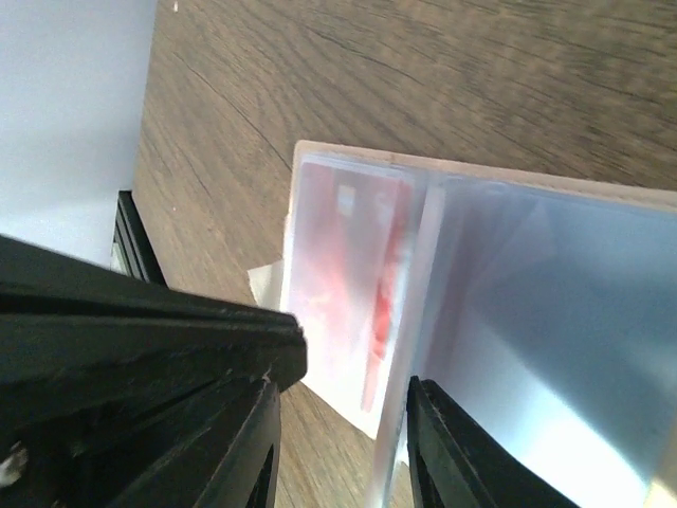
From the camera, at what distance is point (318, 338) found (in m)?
0.171

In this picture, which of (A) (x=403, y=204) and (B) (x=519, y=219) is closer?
(B) (x=519, y=219)

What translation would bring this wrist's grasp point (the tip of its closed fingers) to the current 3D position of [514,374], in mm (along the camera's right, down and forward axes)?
(45, -3, 13)

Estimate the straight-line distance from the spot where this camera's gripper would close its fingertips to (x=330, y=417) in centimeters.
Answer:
9.6

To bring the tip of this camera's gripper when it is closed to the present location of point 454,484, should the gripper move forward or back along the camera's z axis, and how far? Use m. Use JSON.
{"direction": "back", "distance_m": 0.034}

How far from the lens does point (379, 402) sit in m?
0.151

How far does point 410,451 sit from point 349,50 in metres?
0.143

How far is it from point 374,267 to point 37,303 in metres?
0.098

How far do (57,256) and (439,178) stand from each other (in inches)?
4.11

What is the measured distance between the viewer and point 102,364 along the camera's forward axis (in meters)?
0.076

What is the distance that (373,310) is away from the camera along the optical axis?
147mm

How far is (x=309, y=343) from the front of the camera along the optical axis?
17.6cm

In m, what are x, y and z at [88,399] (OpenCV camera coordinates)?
(-0.046, 0.027, 0.076)

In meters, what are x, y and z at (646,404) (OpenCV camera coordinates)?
(0.065, 0.032, 0.086)

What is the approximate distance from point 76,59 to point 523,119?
45.7 cm

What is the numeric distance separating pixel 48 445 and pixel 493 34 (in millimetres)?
150

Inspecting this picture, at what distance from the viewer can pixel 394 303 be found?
141 millimetres

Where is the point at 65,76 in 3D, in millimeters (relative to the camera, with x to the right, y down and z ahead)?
(-274, -179, 411)

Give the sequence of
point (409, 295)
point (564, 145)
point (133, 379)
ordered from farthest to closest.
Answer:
1. point (409, 295)
2. point (564, 145)
3. point (133, 379)

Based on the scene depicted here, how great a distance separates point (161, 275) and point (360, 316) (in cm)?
30.2

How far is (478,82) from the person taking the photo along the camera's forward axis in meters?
0.119

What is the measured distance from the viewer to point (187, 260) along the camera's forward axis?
1.051ft

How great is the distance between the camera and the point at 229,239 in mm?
258

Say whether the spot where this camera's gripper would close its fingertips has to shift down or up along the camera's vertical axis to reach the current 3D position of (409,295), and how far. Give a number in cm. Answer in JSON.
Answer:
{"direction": "up", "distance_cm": 2.1}

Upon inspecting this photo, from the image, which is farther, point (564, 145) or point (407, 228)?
point (407, 228)

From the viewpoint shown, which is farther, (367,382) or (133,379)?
(367,382)

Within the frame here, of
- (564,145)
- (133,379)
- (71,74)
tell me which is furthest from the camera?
(71,74)
